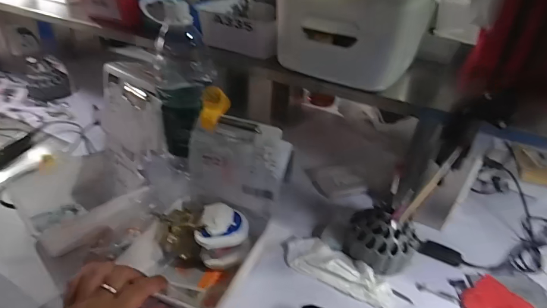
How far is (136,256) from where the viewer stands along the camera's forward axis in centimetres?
45.9

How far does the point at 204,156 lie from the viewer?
0.491m

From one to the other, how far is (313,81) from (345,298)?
31.3cm

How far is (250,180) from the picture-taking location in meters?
0.479

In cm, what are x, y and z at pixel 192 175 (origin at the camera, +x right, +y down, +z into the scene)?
(-12.3, 3.3, 50.9)

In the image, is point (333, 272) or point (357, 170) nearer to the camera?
point (333, 272)

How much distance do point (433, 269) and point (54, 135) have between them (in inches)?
31.77

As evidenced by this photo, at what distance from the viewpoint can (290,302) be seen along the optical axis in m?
0.455

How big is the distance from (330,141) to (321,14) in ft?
1.209

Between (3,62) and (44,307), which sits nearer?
(44,307)

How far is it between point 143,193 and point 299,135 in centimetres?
38.9

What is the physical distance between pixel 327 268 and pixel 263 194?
14.8 centimetres

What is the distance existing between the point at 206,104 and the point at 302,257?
0.885 ft

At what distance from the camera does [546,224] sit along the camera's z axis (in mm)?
608

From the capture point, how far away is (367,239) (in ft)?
1.613

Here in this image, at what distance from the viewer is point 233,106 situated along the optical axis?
66.0 cm

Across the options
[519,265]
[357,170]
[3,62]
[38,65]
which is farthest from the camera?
[3,62]

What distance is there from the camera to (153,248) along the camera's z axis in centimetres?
48.1

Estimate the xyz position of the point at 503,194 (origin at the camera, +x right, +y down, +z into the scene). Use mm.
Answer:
(444, 78, 646)

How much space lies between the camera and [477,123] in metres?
0.404

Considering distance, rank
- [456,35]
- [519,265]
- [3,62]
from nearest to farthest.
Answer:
[519,265] → [3,62] → [456,35]

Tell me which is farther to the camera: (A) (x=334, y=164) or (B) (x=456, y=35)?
(B) (x=456, y=35)

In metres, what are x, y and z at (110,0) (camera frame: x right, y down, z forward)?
(-0.316, -0.296, 0.649)
